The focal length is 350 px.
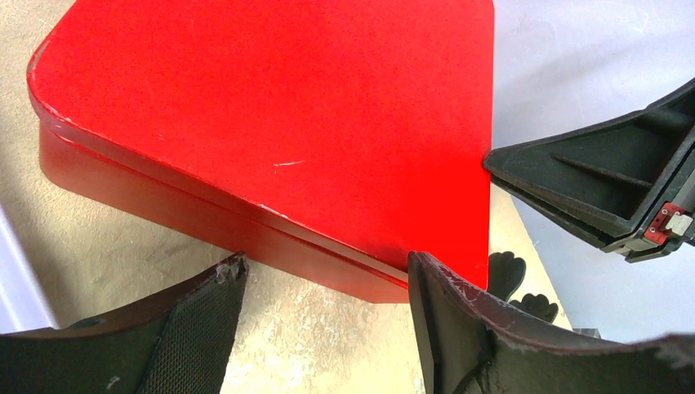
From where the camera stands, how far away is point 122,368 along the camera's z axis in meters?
0.066

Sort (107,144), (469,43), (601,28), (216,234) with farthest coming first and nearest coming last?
(601,28) → (469,43) → (216,234) → (107,144)

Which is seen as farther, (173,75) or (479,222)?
(479,222)

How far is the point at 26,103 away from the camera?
13.7 centimetres

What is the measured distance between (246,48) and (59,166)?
0.252 ft

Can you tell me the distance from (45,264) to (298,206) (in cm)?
9.9

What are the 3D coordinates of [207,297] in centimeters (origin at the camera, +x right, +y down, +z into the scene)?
(-4.3, 2.9, 10.5)

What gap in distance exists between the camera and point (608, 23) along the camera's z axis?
1.013 feet

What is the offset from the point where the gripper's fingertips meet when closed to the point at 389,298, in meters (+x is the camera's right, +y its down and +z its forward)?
(0.028, 0.030, 0.049)

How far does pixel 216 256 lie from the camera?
0.173 meters

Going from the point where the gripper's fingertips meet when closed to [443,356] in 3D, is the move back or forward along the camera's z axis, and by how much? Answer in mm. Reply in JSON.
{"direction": "back", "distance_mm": 37}

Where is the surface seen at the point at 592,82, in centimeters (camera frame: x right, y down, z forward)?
(23.2, -11.4, 33.6)

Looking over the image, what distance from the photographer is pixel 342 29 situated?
165 mm

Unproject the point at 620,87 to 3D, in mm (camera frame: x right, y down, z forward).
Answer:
(250, -106, 326)

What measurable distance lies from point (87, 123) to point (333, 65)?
0.315 ft

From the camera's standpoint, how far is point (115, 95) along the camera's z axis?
0.100 meters

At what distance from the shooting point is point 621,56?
1.030 feet

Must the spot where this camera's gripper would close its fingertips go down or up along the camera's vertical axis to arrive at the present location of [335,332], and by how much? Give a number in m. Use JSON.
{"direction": "down", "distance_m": 0.053}

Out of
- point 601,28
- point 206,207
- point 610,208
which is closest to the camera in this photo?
point 206,207

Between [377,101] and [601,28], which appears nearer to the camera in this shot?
[377,101]

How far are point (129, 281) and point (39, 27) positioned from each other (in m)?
0.112

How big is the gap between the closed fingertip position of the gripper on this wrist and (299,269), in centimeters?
4.2

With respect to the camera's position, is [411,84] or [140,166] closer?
[140,166]

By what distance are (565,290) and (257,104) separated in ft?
1.616

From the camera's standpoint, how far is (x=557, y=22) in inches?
13.01

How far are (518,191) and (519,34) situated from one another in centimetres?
22.3

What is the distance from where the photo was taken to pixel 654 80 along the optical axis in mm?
309
